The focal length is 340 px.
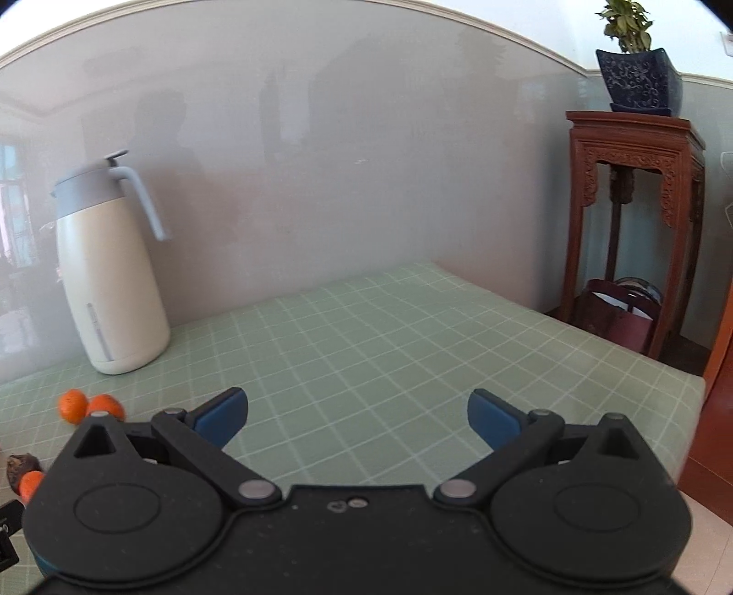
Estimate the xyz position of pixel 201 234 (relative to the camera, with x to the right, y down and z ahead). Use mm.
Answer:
(-239, -117, 472)

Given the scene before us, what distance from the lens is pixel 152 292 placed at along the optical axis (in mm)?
384

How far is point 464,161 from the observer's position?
64.5 cm

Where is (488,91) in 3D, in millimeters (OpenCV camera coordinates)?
(295, -500, 618)

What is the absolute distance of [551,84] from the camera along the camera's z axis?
69.9cm

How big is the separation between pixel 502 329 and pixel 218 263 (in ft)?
1.38

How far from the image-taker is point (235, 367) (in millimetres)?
362

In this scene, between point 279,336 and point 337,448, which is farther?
point 279,336

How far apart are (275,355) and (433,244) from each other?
42.3 cm

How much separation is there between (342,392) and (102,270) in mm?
310

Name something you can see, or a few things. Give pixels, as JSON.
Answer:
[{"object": "potted plant", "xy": [639, 69]}, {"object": "carved wooden stand", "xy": [670, 259]}, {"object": "dark fruit", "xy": [19, 465]}]

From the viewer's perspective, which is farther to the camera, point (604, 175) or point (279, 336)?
point (604, 175)

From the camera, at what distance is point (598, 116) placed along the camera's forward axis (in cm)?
51.0

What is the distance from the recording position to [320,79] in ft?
1.54

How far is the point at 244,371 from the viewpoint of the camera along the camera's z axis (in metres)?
0.36

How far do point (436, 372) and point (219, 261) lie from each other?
0.37m

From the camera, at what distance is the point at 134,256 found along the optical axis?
349 mm

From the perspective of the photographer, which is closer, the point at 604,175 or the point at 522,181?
the point at 522,181
